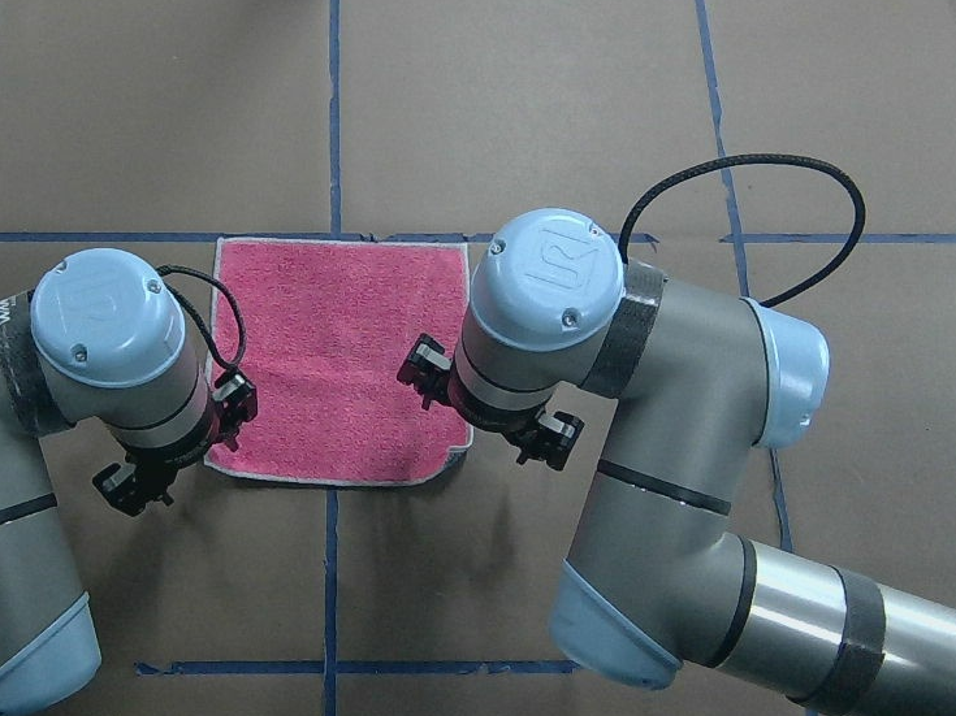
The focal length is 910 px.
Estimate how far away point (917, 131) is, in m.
0.942
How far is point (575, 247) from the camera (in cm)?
47.7
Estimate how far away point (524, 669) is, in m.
0.757
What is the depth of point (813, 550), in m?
0.791
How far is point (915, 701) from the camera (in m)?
0.465
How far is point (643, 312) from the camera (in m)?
0.490
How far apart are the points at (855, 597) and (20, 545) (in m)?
0.448
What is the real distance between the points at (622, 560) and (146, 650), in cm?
44.4
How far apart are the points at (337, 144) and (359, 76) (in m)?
0.091
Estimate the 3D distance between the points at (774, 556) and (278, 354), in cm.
47.6
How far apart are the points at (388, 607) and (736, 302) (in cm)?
40.8
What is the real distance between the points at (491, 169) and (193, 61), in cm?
33.9
